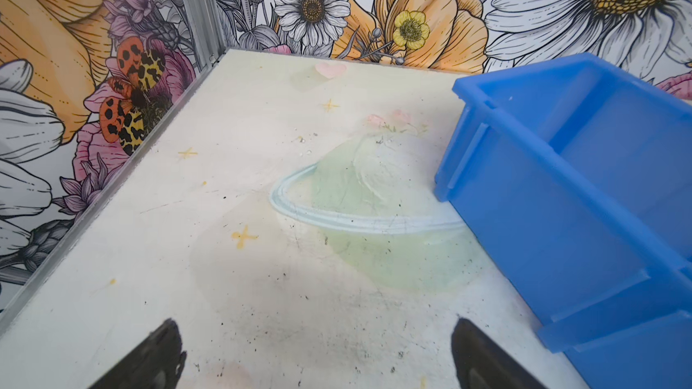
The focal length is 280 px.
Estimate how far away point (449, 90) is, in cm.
42.3
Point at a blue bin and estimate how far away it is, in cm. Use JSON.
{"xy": [615, 227], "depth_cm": 14.5}
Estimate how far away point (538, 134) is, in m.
0.313
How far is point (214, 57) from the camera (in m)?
0.529
